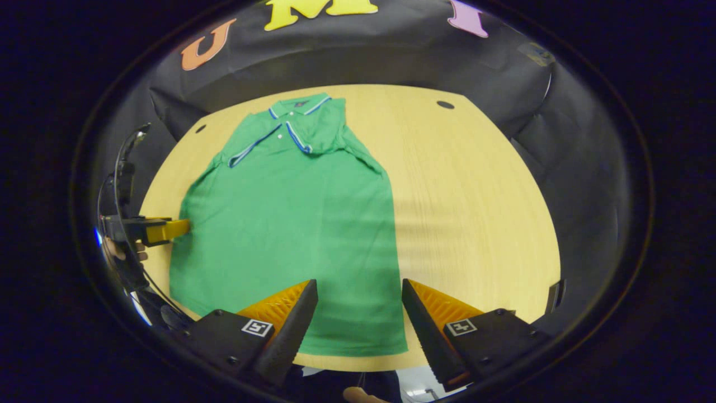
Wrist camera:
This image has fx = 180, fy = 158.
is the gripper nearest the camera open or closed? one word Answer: Open
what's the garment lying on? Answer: a light wooden table
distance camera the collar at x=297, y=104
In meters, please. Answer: ~0.403 metres
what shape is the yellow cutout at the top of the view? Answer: It's shaped like the letters U and M, with the M next to the orange U.
